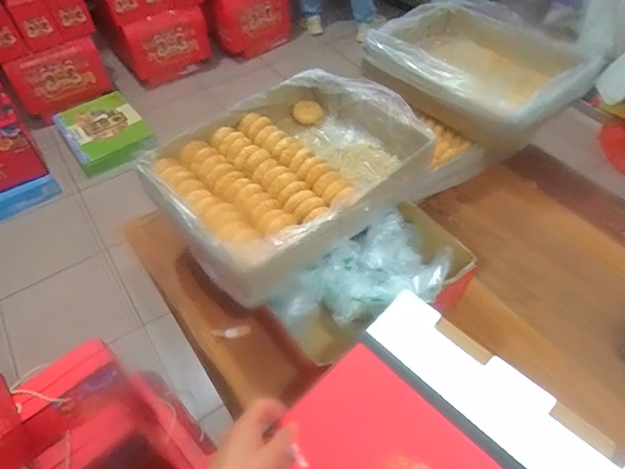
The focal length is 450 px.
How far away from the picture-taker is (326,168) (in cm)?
82.1

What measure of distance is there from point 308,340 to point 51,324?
1.426 metres

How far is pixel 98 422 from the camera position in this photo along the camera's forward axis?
0.888 metres

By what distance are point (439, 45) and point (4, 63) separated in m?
2.000

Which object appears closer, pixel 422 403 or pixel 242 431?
pixel 242 431

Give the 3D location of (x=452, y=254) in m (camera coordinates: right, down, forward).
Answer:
(0.245, 0.036, 0.785)

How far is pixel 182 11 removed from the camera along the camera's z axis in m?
2.457

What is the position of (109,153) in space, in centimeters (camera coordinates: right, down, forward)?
(-100.9, -40.3, 223.4)

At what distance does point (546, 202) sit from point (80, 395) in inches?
42.45

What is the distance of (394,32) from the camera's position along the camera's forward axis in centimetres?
117.3

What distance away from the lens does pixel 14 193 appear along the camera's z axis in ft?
6.440

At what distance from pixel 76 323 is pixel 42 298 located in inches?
6.18

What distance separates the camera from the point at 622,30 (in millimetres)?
2044

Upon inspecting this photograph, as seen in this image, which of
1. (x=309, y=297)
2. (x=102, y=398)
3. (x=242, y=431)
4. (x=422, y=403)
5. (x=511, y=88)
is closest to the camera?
(x=242, y=431)

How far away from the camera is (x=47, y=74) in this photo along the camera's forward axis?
224.3 cm

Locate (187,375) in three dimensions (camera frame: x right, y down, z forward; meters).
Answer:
(-0.420, 0.475, 1.515)

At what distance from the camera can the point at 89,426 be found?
88.0cm

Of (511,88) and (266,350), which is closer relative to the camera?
(266,350)

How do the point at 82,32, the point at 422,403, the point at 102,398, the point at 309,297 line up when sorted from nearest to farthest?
the point at 422,403 → the point at 309,297 → the point at 102,398 → the point at 82,32

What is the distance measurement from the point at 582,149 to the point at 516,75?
1.280 m

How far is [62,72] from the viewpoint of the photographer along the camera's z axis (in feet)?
7.428

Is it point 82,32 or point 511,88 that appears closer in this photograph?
point 511,88

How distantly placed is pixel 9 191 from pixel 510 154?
1977mm
